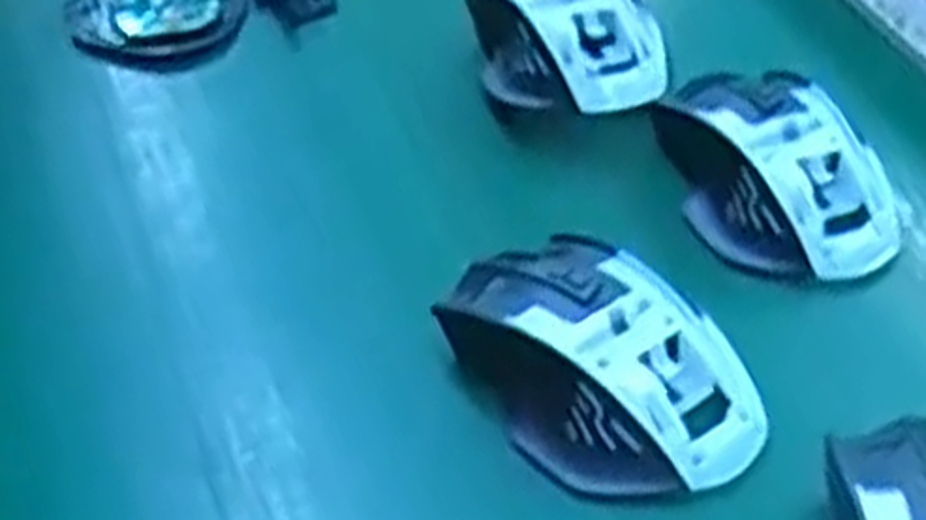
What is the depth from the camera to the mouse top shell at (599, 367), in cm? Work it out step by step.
Opposite edges: (527, 248), (701, 495)
True size across the view ≈ 9.6 cm
Size in the image = √((701 − 527)² + (495 − 248)²) = 302 px
Focal length ≈ 1450 px
Depth = focal length × true size ÷ size in the image = 1450 × 9.6 ÷ 302 = 46.1 cm
